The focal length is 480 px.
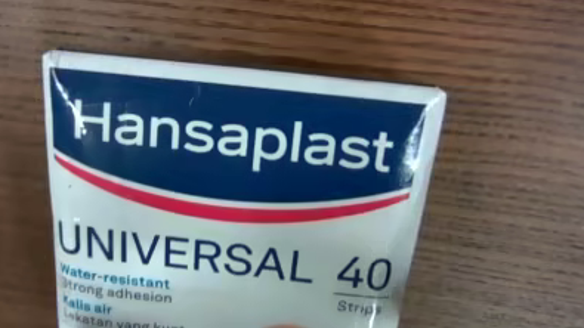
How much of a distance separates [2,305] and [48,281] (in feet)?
0.07

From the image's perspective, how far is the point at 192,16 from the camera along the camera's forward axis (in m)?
0.13

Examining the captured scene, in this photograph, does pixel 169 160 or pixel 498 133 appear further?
pixel 498 133

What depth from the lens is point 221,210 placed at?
0.10 m

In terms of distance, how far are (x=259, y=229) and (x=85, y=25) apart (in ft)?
0.25

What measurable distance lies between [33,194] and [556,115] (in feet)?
0.49

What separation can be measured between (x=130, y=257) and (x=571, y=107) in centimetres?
11.7

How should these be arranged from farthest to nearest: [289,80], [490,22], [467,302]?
1. [467,302]
2. [490,22]
3. [289,80]

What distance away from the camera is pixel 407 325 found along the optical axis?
14.8cm

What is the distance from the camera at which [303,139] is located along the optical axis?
0.306 ft

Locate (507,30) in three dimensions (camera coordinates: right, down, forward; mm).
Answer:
(54, -33, 125)

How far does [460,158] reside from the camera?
0.13 meters

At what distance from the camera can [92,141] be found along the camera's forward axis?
94mm

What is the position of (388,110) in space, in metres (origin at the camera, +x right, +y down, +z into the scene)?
(0.018, -0.010, 0.092)

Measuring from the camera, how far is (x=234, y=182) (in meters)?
0.10

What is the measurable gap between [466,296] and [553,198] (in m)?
0.04

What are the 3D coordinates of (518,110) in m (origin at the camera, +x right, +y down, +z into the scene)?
(0.059, -0.014, 0.130)

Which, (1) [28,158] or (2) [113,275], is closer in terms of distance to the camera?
(2) [113,275]

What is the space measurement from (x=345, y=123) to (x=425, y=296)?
77mm

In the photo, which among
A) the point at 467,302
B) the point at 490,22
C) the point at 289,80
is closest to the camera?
the point at 289,80

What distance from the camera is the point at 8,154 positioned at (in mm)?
136

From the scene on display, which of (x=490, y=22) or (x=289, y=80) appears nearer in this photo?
(x=289, y=80)

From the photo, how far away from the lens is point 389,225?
0.321 feet
